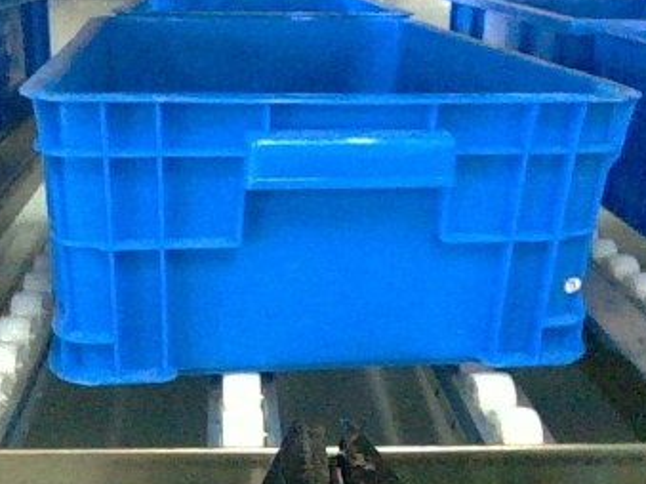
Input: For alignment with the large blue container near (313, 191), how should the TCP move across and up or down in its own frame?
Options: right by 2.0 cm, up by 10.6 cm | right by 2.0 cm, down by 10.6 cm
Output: right by 2.0 cm, down by 10.6 cm
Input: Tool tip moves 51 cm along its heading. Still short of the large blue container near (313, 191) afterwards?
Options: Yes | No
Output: No
